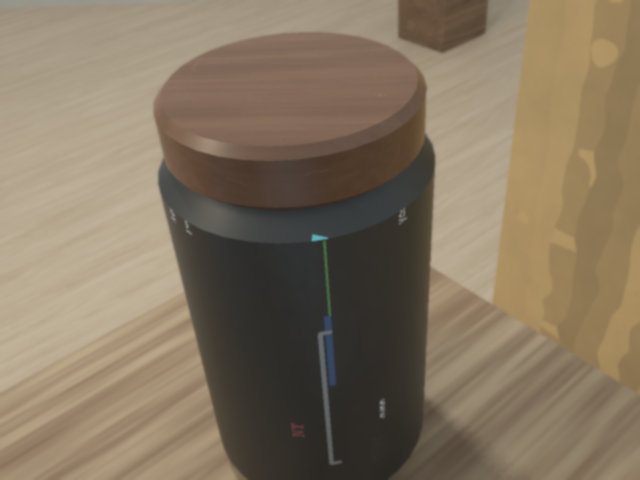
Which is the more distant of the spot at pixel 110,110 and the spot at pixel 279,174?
spot at pixel 110,110
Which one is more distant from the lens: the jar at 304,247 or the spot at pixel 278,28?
spot at pixel 278,28
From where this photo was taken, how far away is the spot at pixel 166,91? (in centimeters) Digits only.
15.4
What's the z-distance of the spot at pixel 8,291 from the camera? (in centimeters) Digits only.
171.1
